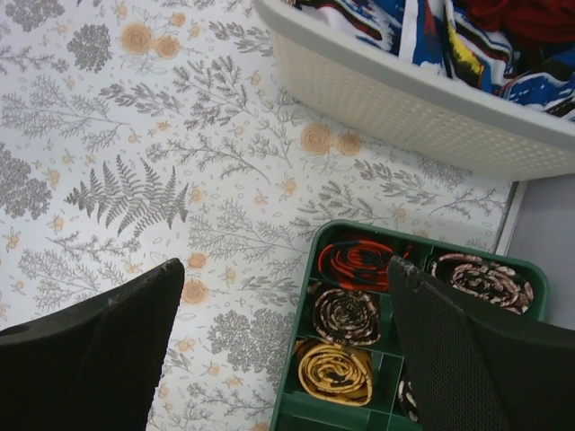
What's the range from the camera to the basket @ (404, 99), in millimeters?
276 mm

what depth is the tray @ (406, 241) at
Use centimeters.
35.2 cm

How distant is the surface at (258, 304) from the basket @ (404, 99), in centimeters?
28.3 cm

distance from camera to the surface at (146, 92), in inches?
17.4 in

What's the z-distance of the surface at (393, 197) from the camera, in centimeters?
43.1 cm

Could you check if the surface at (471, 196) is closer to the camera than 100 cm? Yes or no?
Yes

